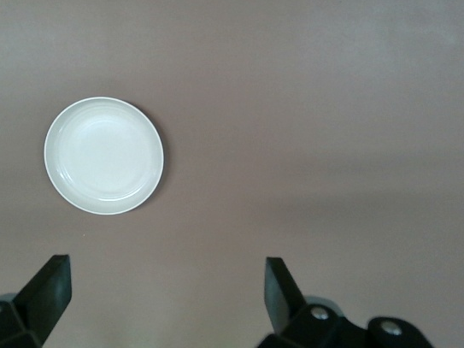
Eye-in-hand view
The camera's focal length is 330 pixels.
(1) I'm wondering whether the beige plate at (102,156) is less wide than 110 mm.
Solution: Nope
